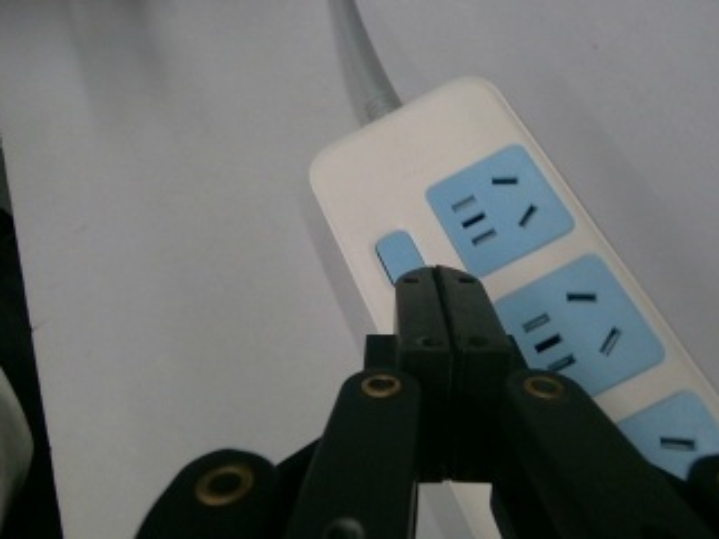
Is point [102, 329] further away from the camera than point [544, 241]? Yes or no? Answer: yes
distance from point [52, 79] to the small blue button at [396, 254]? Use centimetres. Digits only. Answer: 22.7
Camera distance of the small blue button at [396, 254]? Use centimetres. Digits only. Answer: 14.9
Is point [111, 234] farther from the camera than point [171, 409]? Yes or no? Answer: yes
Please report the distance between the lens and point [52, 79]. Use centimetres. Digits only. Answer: 26.2
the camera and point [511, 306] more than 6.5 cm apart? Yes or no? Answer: yes
